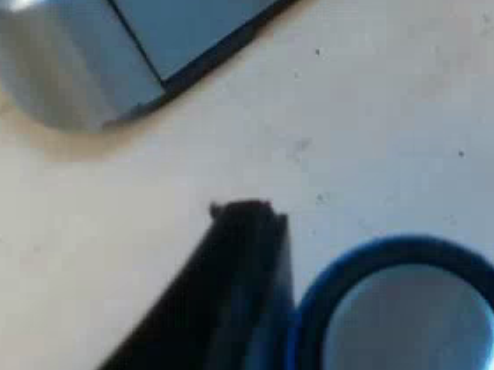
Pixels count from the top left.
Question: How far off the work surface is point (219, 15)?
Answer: Approximately 0.9 inches

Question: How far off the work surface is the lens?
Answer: Approximately 8.1 inches

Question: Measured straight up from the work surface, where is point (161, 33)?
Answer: Approximately 1.2 inches

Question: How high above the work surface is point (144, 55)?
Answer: Approximately 1.1 inches

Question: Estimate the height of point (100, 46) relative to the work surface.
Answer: Approximately 1.4 inches

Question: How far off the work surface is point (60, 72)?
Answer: Approximately 1.3 inches

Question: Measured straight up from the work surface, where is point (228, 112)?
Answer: Approximately 0.0 inches

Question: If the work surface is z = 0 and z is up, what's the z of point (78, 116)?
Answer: Approximately 0.9 inches

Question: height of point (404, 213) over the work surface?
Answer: Approximately 0.0 inches

